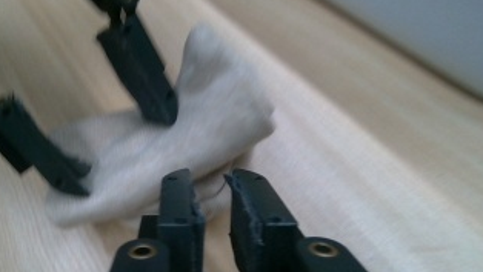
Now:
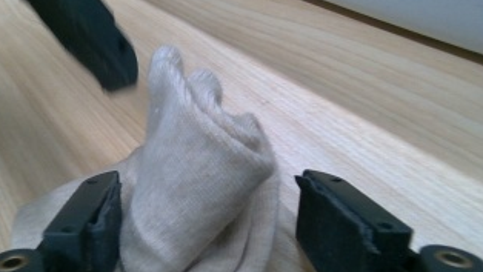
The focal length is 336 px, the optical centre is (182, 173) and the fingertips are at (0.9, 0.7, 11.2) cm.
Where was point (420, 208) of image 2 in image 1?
[349, 163]
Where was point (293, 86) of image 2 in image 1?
[275, 61]
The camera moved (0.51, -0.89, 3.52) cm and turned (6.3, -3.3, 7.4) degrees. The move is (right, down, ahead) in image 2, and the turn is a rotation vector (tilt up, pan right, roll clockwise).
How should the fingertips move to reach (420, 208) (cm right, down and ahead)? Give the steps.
In image 1: (349, 163)
Lens distortion: small
Without the rotation = (349, 163) rotated by (-6.3, 3.3, -7.4) degrees = (373, 177)
Parallax in x = 373 - 420 = -47 px
Pixels from centre = 373 - 182 = 191 px
Depth = (focal length * move right - pixels from centre * move ahead) / parallax = (336 * 0.51 - 191 * 3.52) / (-47) = (171.36 - 672.32) / (-47) = -500.96 / (-47) = 10.7 cm
Right of the camera = (x - centre x) * depth / focal length = (420 - 182) * 10.7 / 336 = 7.6 cm
Down from the camera = (y - centre y) * depth / focal length = (208 - 173) * 10.7 / 336 = 1.1 cm
From the fingertips = (right, down, depth) - fingertips = (7.6, 1.1, 10.7) - (0.9, 0.7, 11.2) = (6.7, 0.4, -0.5) cm
Between the fingers? no
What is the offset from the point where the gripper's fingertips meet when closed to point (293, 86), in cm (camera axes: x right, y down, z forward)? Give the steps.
In image 1: (275, 61)
Lens distortion: small
Without the rotation = (275, 61) rotated by (-6.3, 3.3, -7.4) degrees = (280, 87)
Parallax in x = 280 - 293 = -13 px
Pixels from centre = 280 - 182 = 98 px
Depth = (focal length * move right - pixels from centre * move ahead) / parallax = (336 * 0.51 - 98 * 3.52) / (-13) = (171.36 - 344.96) / (-13) = -173.6 / (-13) = 13.4 cm
Right of the camera = (x - centre x) * depth / focal length = (293 - 182) * 13.4 / 336 = 4.4 cm
Down from the camera = (y - centre y) * depth / focal length = (86 - 173) * 13.4 / 336 = -3.5 cm
From the fingertips = (right, down, depth) - fingertips = (4.4, -3.5, 13.4) - (0.9, 0.7, 11.2) = (3.5, -4.2, 2.2) cm
Between the fingers? no
